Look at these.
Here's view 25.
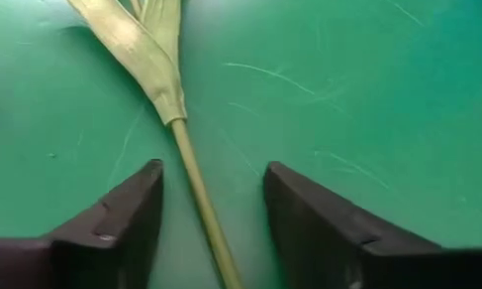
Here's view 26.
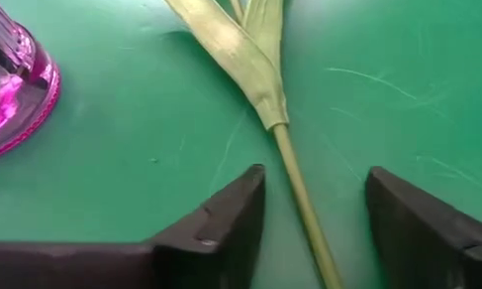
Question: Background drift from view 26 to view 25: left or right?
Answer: left

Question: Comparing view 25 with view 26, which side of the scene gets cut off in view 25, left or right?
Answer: left

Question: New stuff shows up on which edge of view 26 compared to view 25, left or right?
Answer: left

